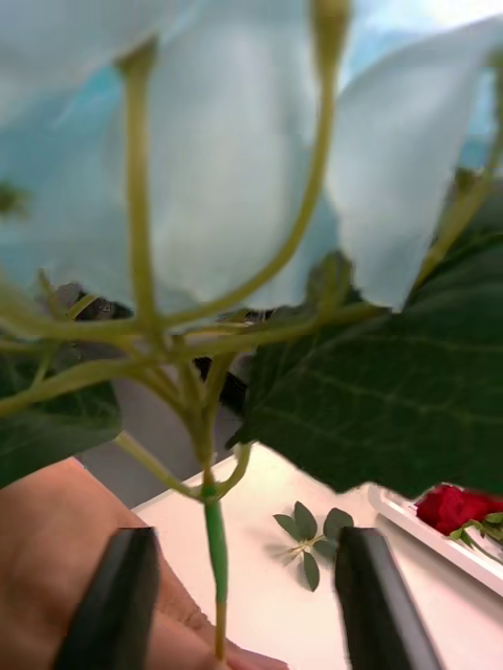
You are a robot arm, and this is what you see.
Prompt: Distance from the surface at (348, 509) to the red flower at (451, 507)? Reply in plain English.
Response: About 14.1 cm apart.

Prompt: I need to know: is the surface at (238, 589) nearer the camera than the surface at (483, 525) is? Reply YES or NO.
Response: YES.

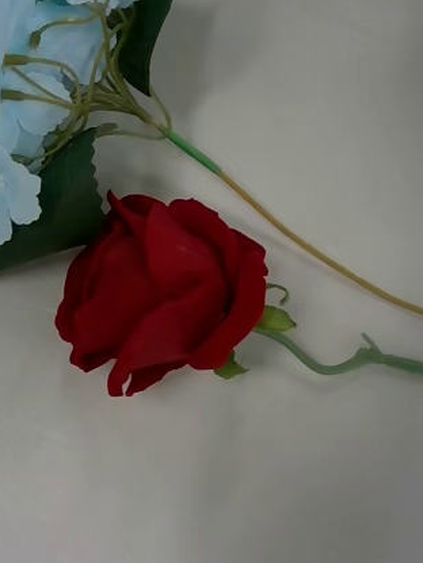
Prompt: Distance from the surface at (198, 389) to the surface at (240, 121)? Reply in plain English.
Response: About 14.1 cm apart.

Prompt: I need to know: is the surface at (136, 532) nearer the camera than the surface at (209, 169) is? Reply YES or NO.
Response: YES.

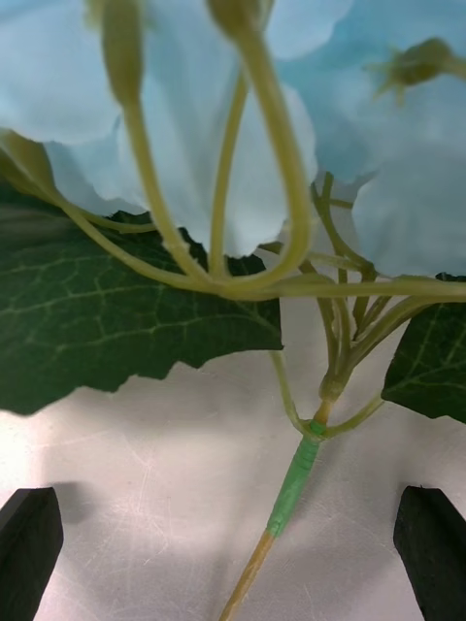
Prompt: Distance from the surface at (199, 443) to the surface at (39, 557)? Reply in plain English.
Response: About 4.7 cm apart.

